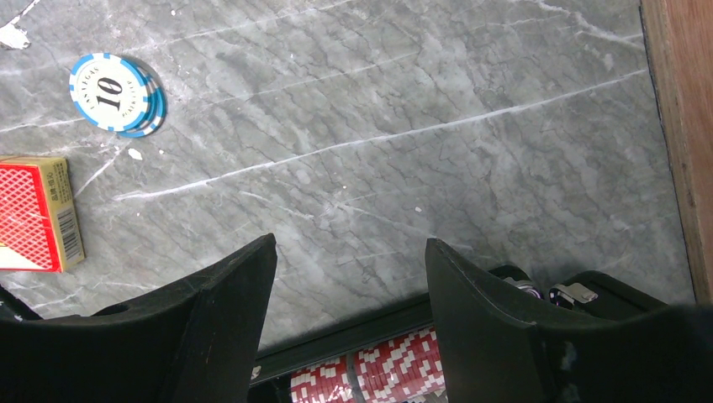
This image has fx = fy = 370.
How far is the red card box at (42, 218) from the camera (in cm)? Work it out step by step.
Real size ≈ 6.7 cm
Endpoints: (42, 156), (42, 271)
Size in the image = 271 - 156 = 115 px
Depth = focal length * real size / size in the image = 370 * 6.7 / 115 = 21.6 cm
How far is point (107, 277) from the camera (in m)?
0.238
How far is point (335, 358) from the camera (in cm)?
23.0
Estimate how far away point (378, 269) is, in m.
0.243
